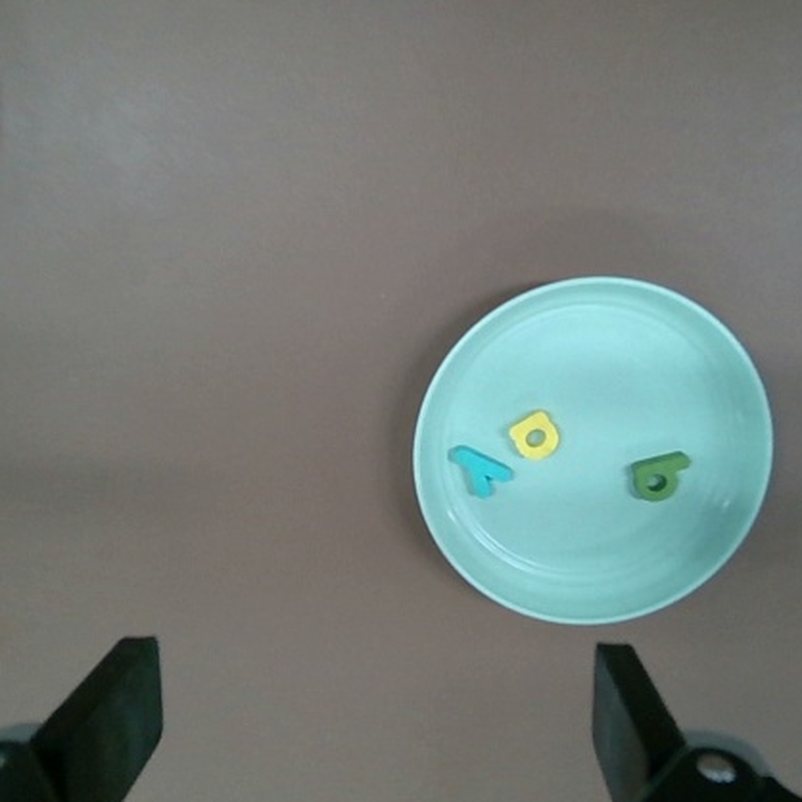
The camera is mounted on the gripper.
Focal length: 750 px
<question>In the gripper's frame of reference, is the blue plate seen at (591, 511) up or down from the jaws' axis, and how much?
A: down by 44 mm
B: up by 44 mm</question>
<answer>A</answer>
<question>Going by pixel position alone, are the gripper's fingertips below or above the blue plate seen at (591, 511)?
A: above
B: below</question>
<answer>B</answer>
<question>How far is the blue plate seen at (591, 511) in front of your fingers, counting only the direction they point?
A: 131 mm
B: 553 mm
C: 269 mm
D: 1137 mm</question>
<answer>C</answer>
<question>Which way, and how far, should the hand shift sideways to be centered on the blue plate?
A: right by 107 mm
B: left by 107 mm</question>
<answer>A</answer>
